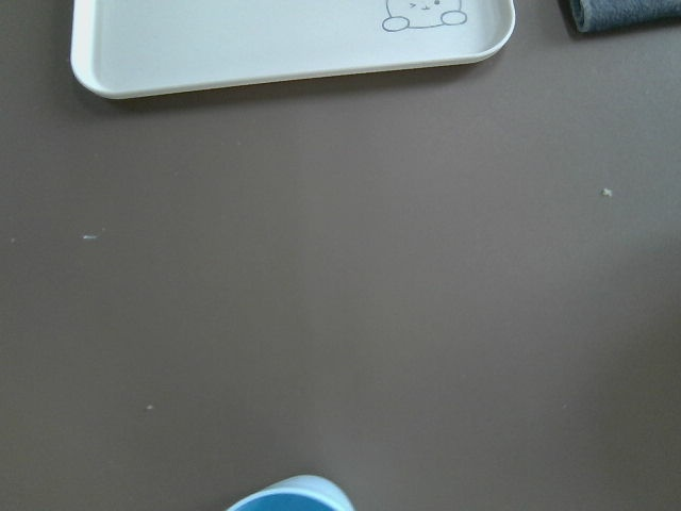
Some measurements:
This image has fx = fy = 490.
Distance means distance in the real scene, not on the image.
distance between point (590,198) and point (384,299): 14.7 cm
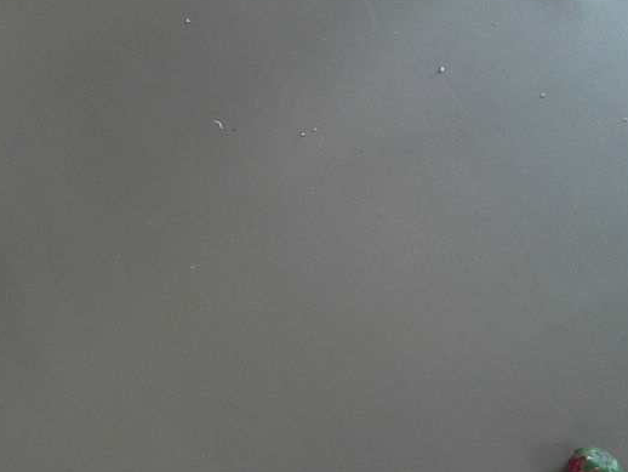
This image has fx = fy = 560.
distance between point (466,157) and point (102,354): 28.9 cm
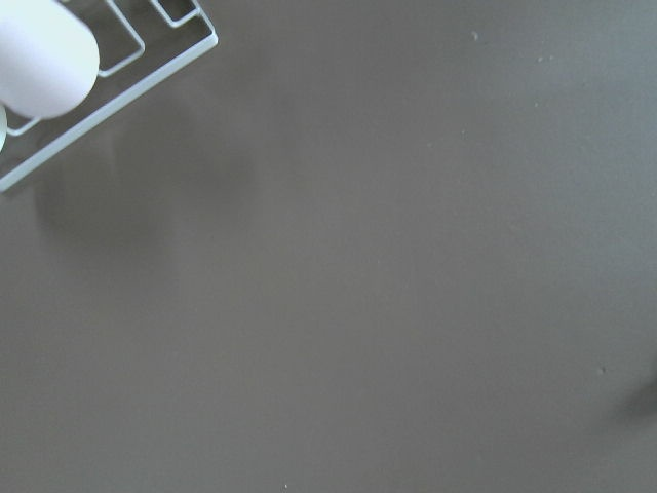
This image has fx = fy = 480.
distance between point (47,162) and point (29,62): 16.0 cm
